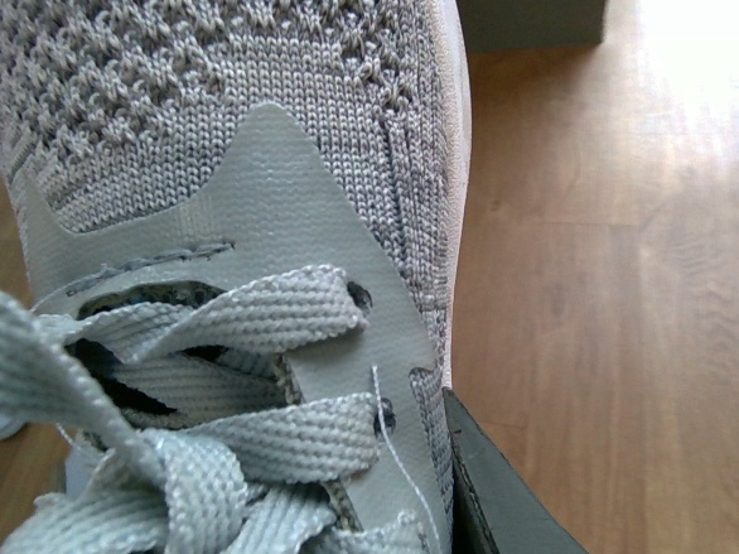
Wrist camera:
What distance separates the surface at [5, 170] from the camera? [inches]
3.5 inches
What distance separates the surface at [120, 71] from the camera? [inches]
2.9 inches
What distance separates the surface at [728, 158] from the camera? [inches]
21.6 inches
What distance separates the surface at [13, 158] from the camera? [inches]
3.4 inches
What distance separates the surface at [284, 258] from the camera? [inches]
2.8 inches
What distance separates the surface at [217, 254] from the camera? [inches]
2.7 inches
How far away does the surface at [407, 413] sit from the point where this was shot? [inches]
2.9 inches
